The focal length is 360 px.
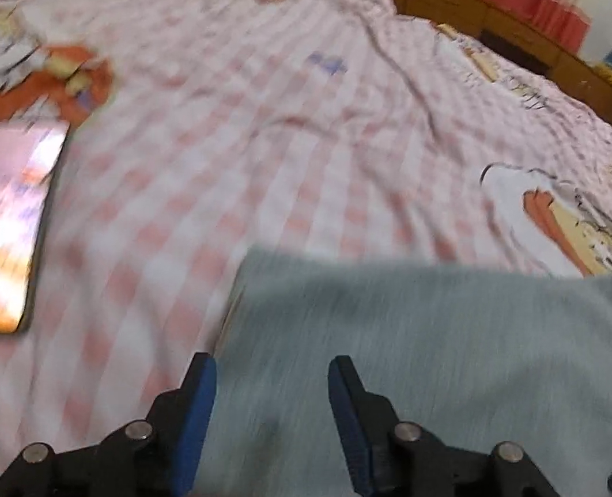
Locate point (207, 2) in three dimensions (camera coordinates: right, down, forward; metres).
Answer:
(-0.151, -0.421, 0.475)

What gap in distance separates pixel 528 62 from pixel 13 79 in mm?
2615

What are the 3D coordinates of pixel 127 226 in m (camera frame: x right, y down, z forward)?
(-0.097, -0.013, 0.176)

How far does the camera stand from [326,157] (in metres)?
0.302

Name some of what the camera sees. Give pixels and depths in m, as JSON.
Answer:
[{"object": "phone", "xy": [2, 225], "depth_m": 0.162}, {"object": "grey pants", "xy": [446, 357], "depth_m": 0.168}]

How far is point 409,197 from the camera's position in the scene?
26.6cm

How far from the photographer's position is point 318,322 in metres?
0.171

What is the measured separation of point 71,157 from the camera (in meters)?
0.205

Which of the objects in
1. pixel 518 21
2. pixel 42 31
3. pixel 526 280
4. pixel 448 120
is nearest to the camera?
pixel 526 280

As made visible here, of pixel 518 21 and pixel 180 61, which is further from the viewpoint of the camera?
pixel 518 21

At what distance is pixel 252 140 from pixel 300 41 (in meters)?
0.265

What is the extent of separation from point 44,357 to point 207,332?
0.088m

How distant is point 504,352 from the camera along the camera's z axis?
0.176 m

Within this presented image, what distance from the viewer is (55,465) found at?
0.054m

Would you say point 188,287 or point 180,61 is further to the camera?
point 180,61

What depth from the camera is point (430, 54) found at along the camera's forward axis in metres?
0.611

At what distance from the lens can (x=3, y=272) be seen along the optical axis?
6.00 inches

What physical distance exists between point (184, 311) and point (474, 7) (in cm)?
240.9
